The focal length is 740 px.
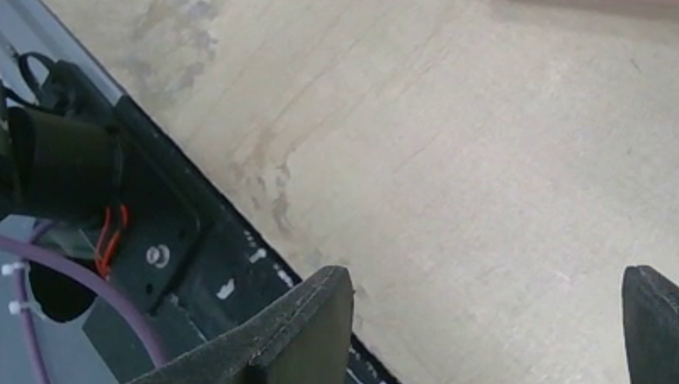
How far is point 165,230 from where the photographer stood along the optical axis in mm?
458

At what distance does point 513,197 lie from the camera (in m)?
0.329

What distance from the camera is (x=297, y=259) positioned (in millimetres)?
407

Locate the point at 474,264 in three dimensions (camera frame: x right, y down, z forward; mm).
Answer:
(63, 34, 337)

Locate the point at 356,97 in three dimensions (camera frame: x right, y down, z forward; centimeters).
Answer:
(1.0, -5.0, 39.7)

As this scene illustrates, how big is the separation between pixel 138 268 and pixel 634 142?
303 millimetres

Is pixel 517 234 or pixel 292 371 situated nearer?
pixel 292 371

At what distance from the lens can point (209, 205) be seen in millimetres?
451

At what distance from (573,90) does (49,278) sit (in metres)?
0.372

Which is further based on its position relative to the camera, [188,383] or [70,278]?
[70,278]

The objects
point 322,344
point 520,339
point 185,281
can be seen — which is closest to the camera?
point 322,344

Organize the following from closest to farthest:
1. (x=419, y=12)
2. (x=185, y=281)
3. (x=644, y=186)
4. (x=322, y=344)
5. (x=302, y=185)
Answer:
(x=322, y=344), (x=644, y=186), (x=419, y=12), (x=302, y=185), (x=185, y=281)

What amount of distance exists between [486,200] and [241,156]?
0.166 metres

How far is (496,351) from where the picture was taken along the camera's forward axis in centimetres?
32.3

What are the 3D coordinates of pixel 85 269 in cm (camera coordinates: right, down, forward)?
(-15.1, 4.8, 48.9)

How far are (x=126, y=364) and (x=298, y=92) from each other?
19.4 centimetres

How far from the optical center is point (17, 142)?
0.450m

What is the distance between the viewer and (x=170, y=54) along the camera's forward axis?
0.500 metres

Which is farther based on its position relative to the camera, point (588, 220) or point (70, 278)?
point (70, 278)

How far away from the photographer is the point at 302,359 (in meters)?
0.112

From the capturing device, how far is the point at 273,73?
0.439m

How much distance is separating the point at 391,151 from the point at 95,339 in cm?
23.6

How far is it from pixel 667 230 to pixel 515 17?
0.126 metres
